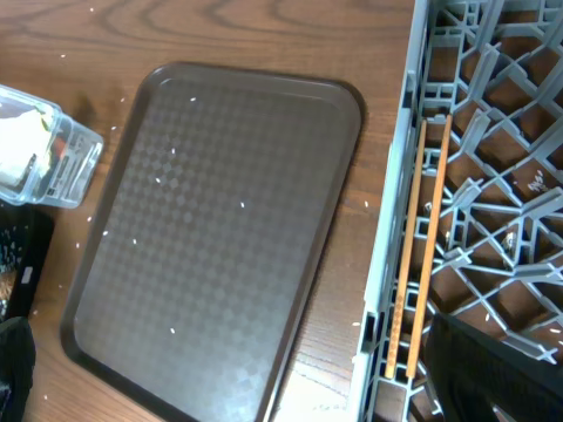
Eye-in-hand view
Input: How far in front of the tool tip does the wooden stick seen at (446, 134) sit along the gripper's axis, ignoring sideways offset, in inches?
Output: 10.9 in forward.
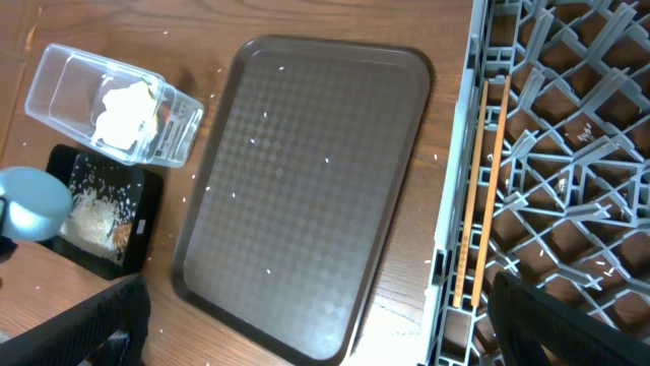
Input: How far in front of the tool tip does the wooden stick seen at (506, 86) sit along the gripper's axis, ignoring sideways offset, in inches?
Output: 11.1 in forward.
